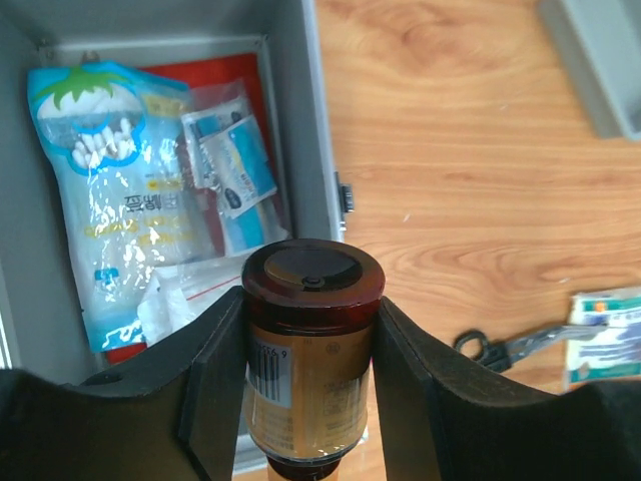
[request] Depth to the spot at (503, 359), please. (in centimetres) Digits only.
[reply] 37.0
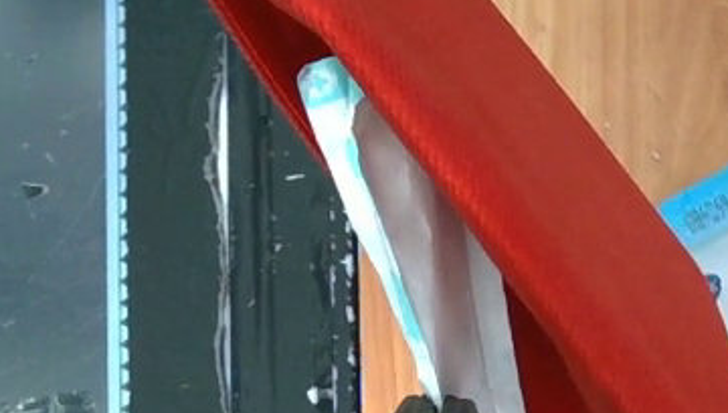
[request] Depth to the spot at (652, 302), please. (in centimetres) Digits only.
[reply] 15.3
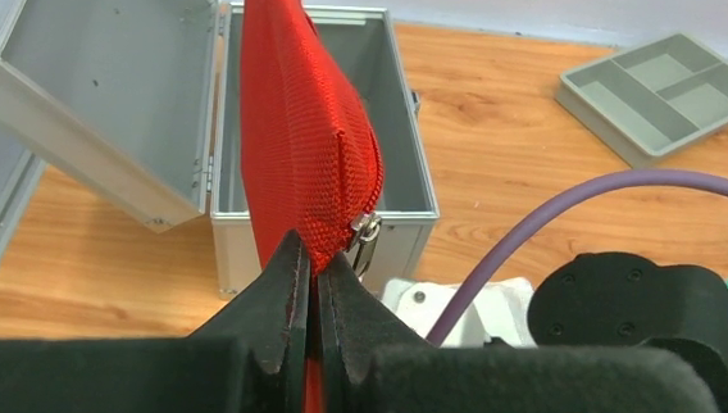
[request] Depth to the spot at (378, 116), please. (in centimetres) Digits only.
[reply] 55.5
